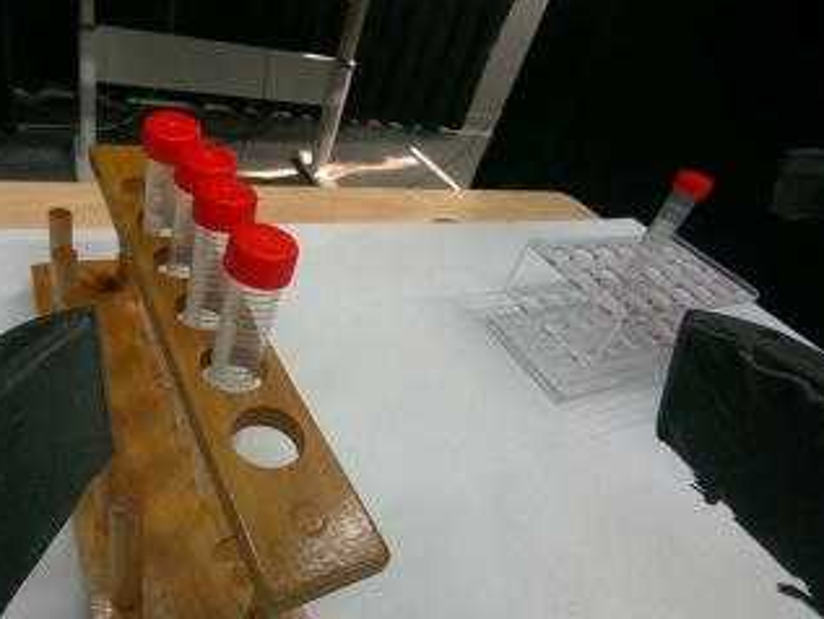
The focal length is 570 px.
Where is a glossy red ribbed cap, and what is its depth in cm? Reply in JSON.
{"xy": [224, 201], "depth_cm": 17.7}
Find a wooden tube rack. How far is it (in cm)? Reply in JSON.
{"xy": [279, 542], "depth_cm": 14.4}
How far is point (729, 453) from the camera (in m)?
0.07
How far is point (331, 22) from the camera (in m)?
2.11
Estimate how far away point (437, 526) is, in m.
0.26
